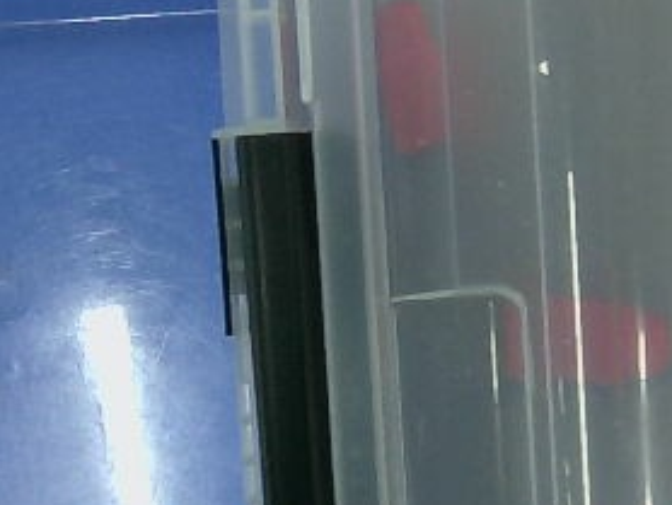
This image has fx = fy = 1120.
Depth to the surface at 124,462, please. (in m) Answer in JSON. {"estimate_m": 0.476}
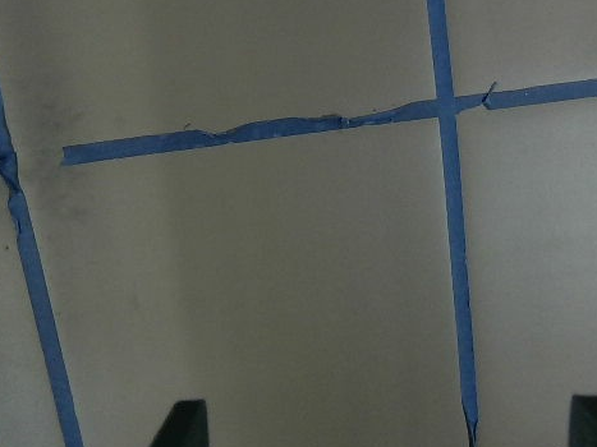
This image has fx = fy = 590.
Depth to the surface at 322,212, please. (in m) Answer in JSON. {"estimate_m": 0.339}
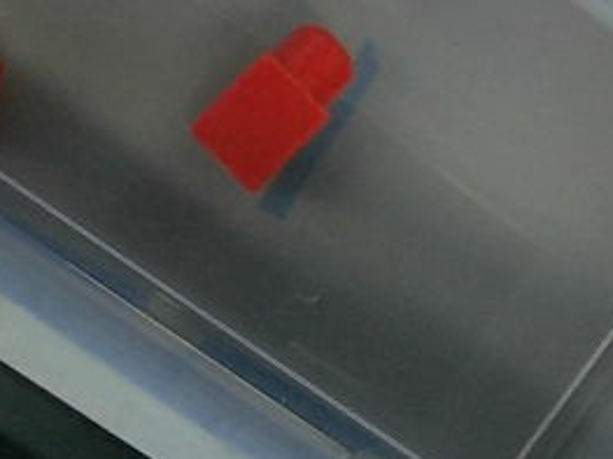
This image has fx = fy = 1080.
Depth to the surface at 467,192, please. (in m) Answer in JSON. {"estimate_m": 0.410}
